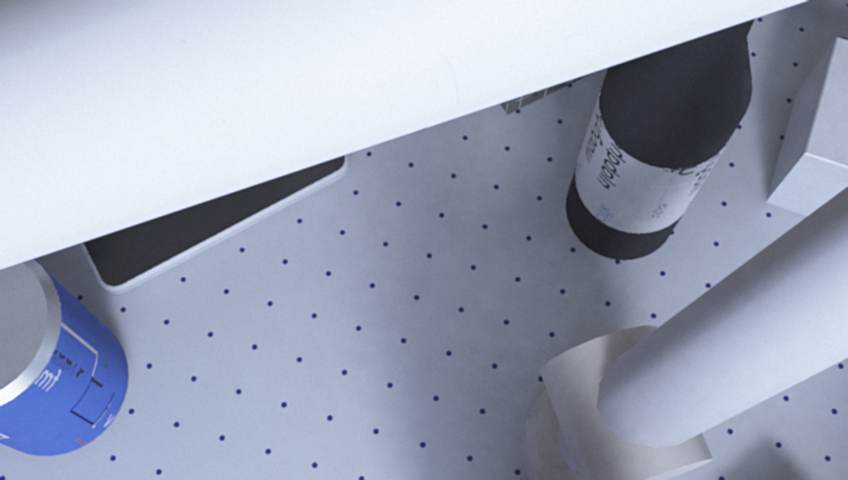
Question: Which object, the surface at (x=623, y=423) or the surface at (x=255, y=32), has more distance to the camera?
Answer: the surface at (x=623, y=423)

Question: Which object, the surface at (x=562, y=416) or the surface at (x=544, y=422), has more distance to the camera?
Answer: the surface at (x=544, y=422)

Question: Which object, the surface at (x=715, y=109) or the surface at (x=827, y=187), has more distance to the camera?
Answer: the surface at (x=827, y=187)

Question: I want to know how far the surface at (x=560, y=462) is from the camera.
Answer: 18.3 inches

Question: Could you tell me how far apart the surface at (x=560, y=462) and the surface at (x=544, y=422) really are?
Answer: 0.8 inches

Question: How far from the surface at (x=715, y=109) is the surface at (x=623, y=423)?
Answer: 5.0 inches

Question: So how far is the surface at (x=562, y=416) from the surface at (x=827, y=187)?
Answer: 8.1 inches

